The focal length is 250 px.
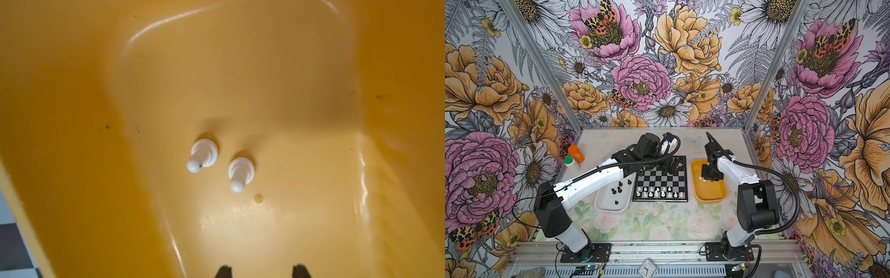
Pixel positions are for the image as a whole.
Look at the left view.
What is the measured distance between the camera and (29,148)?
0.362 ft

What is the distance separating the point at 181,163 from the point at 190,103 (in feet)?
0.117

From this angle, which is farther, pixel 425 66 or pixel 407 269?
pixel 407 269

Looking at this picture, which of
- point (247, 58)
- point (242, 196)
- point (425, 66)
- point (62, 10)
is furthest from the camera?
point (242, 196)

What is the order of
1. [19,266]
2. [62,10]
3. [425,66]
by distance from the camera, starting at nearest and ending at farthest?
1. [425,66]
2. [62,10]
3. [19,266]

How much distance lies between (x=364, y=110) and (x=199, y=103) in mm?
93

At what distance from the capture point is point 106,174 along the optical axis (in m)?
0.142

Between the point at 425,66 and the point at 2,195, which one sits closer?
the point at 425,66

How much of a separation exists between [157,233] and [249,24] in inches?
5.19

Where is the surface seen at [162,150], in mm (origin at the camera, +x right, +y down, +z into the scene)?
(-35, 6, 157)

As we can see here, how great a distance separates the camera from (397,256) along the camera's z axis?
4.93 inches

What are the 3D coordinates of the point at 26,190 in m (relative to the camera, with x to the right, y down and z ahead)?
(-0.073, 0.019, 0.107)

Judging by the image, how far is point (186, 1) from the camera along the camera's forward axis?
0.129 metres

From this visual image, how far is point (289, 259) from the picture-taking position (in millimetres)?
160

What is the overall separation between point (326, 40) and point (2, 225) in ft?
0.728

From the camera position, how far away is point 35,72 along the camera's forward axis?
113 millimetres

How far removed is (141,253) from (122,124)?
7.1 cm

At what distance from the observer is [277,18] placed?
12.6 cm

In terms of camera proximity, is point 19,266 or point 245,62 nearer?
point 245,62

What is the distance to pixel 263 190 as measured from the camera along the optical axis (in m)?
0.151

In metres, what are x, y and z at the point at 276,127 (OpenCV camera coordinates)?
(0.032, -0.006, 0.140)

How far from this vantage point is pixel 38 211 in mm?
110

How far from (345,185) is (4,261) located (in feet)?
0.737
